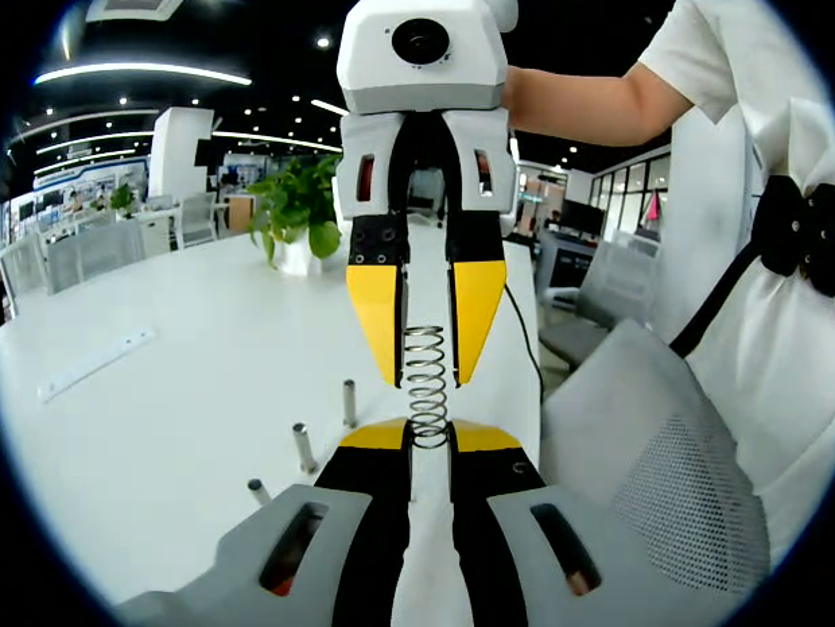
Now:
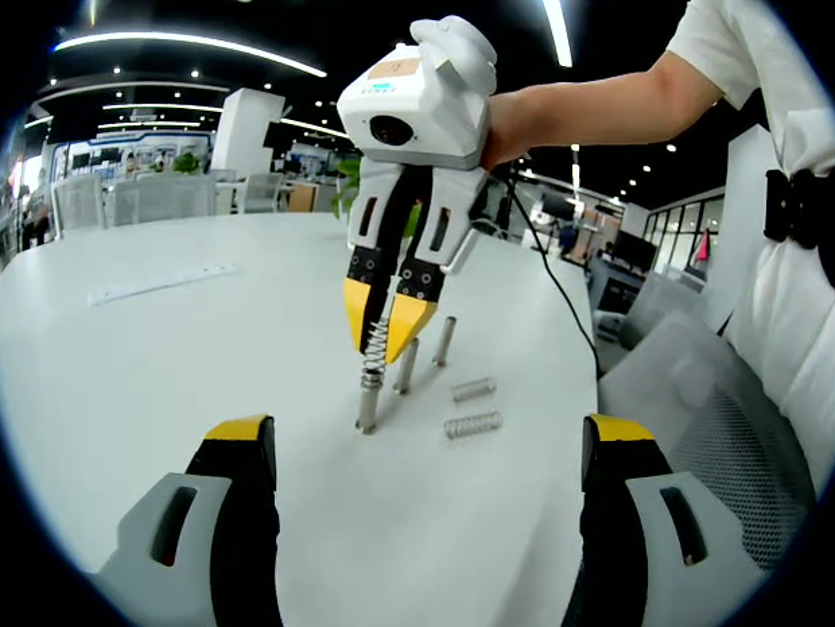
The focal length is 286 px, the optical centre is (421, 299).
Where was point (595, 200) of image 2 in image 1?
[537, 170]
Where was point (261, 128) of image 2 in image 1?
[192, 147]
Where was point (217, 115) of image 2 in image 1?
[149, 138]
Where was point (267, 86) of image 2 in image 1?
[194, 102]
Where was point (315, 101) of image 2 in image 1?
[244, 110]
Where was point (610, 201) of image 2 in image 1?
[552, 170]
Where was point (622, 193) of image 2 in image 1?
[564, 161]
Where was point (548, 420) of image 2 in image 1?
hidden
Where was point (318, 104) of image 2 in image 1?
[247, 112]
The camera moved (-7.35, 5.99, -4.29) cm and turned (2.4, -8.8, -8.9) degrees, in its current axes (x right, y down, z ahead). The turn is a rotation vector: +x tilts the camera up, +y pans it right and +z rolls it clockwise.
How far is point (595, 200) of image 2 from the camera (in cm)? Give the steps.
Match in image 1: (537, 170)
Lens distortion: too large to triangulate
Estimated depth ≈ 535.2 cm
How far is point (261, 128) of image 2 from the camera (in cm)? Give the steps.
Match in image 1: (192, 147)
Lens distortion: too large to triangulate
Estimated depth ≈ 440.9 cm
